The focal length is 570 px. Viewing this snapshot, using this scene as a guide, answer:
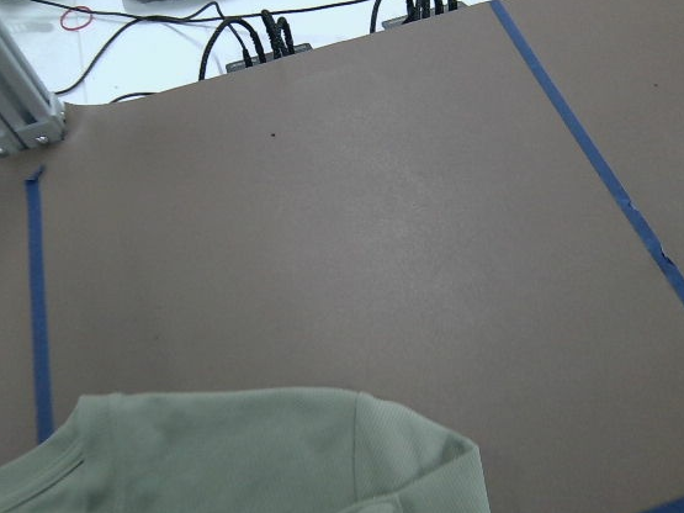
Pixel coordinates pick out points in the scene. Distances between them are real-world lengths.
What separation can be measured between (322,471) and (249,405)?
58 millimetres

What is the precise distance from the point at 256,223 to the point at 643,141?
28.5cm

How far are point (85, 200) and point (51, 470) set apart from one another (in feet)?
0.63

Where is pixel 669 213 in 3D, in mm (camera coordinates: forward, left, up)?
(385, -220, 28)

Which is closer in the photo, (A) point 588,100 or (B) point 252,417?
(B) point 252,417

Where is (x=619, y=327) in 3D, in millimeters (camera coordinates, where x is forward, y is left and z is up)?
(348, -169, -43)

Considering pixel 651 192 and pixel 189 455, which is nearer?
pixel 189 455

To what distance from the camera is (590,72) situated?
0.45 meters

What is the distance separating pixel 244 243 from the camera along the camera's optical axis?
1.285ft

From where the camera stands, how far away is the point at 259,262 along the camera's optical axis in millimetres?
384

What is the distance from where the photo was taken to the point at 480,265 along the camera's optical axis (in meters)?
0.37

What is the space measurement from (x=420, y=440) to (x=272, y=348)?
0.10 metres

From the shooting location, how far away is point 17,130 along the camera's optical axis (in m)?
0.42

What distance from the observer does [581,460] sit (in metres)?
0.31

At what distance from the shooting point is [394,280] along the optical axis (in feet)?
1.22

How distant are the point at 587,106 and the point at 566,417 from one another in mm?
240

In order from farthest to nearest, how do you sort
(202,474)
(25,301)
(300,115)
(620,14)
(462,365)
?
(620,14)
(300,115)
(25,301)
(462,365)
(202,474)

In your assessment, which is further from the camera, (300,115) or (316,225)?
(300,115)

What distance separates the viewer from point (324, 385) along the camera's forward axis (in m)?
0.34

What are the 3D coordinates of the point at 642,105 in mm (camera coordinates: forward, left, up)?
(432, -226, 113)

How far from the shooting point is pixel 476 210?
0.40m

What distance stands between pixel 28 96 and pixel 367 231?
260 millimetres

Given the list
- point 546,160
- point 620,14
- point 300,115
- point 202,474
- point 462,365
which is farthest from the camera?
point 620,14
